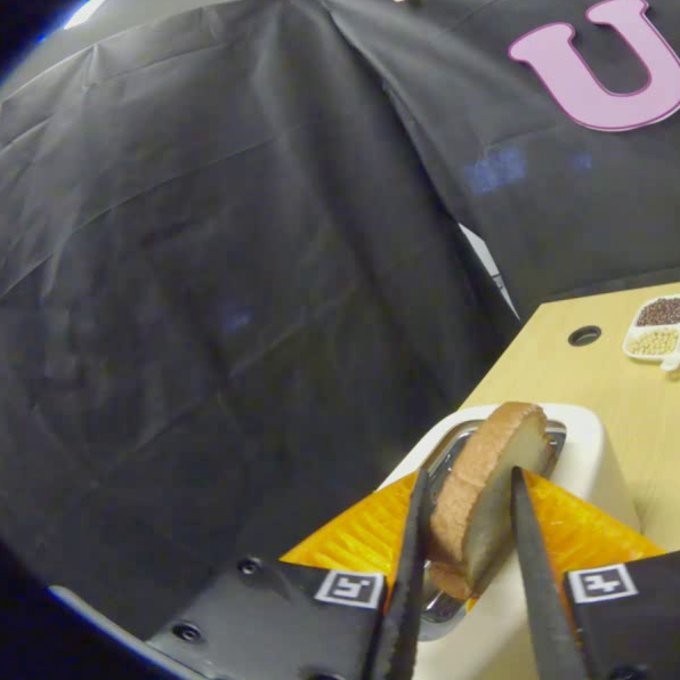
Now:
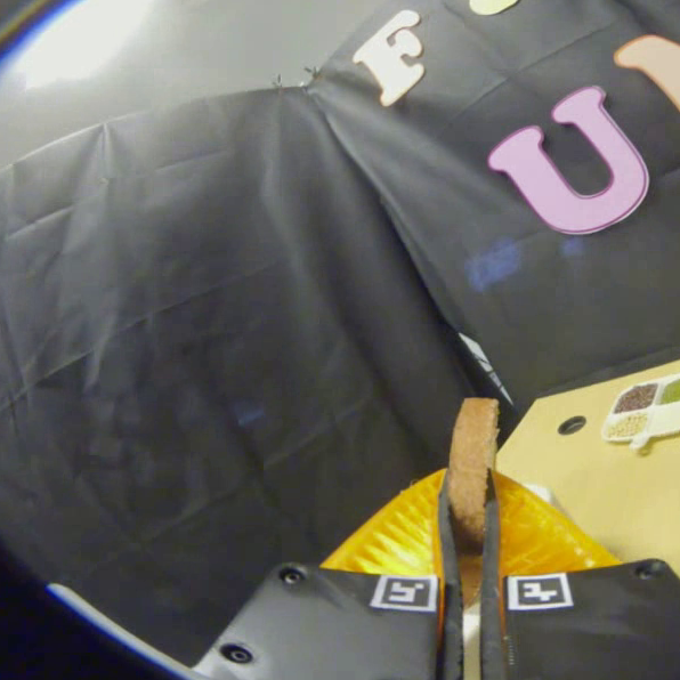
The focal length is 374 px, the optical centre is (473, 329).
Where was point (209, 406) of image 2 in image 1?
[170, 305]
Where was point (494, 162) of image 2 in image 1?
[515, 52]
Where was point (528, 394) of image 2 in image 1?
[534, 297]
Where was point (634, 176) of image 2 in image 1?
[674, 82]
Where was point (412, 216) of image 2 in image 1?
[418, 101]
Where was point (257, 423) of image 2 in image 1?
[223, 323]
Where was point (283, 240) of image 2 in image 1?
[270, 121]
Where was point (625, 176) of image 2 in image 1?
[664, 80]
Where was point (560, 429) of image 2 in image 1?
[571, 339]
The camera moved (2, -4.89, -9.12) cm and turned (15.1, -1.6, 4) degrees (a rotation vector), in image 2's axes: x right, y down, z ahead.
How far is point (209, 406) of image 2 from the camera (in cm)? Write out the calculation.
Match in image 1: (170, 305)
Lens distortion: too large to triangulate
Estimated depth: about 51.7 cm
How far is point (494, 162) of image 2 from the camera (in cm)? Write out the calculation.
Match in image 1: (515, 52)
Lens distortion: too large to triangulate
Estimated depth: about 80.8 cm
